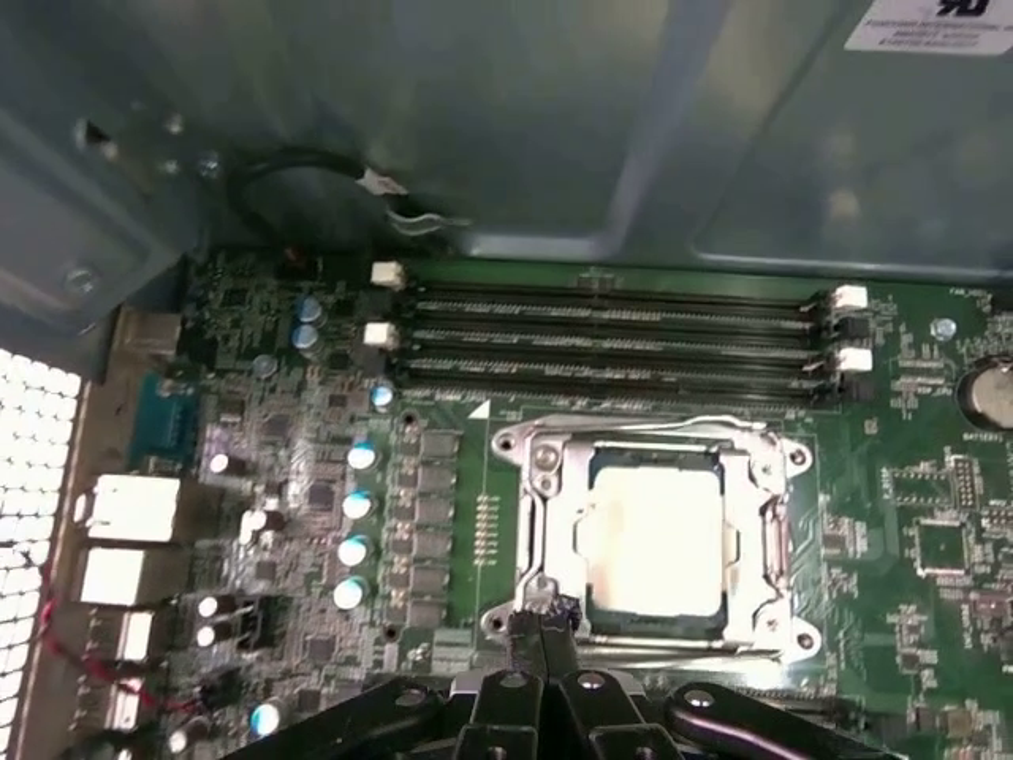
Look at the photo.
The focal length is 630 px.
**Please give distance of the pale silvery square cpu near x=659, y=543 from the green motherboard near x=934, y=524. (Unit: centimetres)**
It comes to 9.2 centimetres.

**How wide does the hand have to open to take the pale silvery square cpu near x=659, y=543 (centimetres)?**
Around 4.4 centimetres across.

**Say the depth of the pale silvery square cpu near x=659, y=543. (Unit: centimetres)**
I'd say 19.1 centimetres.

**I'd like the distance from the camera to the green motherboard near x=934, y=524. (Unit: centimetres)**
Estimated at 20.0 centimetres.

